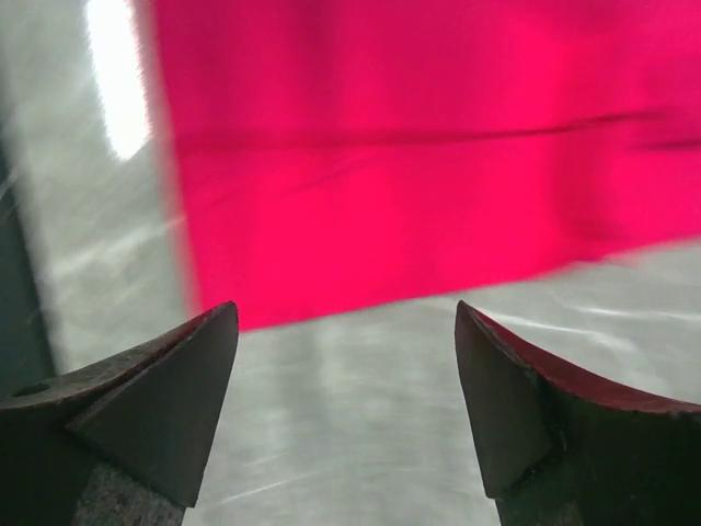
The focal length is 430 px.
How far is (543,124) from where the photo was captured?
12.54 inches

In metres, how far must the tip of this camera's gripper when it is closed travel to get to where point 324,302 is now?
0.155

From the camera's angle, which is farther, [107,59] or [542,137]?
[542,137]

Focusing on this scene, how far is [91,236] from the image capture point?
0.870ft

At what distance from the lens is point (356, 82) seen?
0.283 meters

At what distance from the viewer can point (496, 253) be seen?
32.6 cm

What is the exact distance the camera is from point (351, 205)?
29.5 cm

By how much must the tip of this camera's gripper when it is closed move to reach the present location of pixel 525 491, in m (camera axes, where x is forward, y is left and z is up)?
(-0.065, -0.038, -0.027)

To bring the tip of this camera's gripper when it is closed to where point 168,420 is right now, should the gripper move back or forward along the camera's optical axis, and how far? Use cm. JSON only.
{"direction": "back", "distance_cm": 5.3}

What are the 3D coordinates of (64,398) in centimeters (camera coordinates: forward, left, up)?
(6.9, 4.8, -2.2)

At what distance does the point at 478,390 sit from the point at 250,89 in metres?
0.231

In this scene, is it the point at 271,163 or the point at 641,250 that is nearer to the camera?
the point at 271,163

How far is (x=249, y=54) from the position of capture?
26.6 centimetres

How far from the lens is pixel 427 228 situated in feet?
1.016

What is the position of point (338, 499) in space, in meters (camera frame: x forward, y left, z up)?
(0.335, 0.016, -0.187)

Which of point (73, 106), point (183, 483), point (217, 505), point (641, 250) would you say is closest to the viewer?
point (183, 483)

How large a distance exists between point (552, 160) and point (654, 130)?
9.0cm

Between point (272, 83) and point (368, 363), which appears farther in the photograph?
point (368, 363)

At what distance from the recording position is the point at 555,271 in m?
0.348

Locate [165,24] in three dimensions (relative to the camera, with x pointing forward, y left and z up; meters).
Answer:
(0.253, 0.115, 0.140)

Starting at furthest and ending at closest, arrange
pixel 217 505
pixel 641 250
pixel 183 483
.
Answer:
pixel 641 250
pixel 217 505
pixel 183 483

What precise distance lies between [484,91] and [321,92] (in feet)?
0.384

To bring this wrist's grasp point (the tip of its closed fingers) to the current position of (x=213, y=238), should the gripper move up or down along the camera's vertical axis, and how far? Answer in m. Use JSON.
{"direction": "up", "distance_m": 0.033}

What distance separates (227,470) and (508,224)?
0.276 metres

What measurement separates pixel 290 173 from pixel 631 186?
27.2cm

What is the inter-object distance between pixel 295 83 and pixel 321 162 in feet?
0.171

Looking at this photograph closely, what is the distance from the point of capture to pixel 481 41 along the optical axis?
29.8cm
